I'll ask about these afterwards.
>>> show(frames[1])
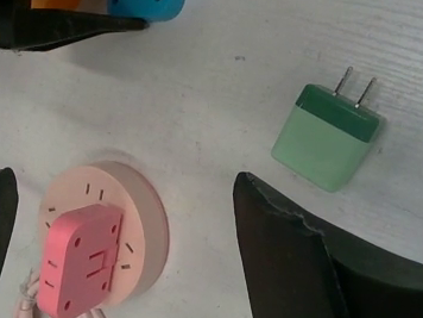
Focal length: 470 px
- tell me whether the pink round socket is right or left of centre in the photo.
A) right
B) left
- B
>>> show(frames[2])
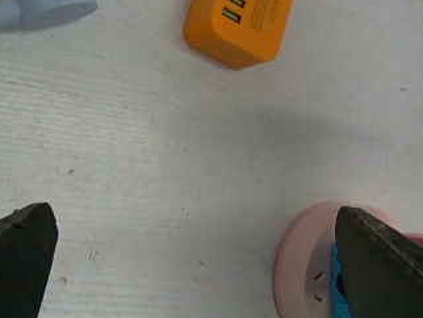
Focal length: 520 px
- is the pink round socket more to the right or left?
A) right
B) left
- A
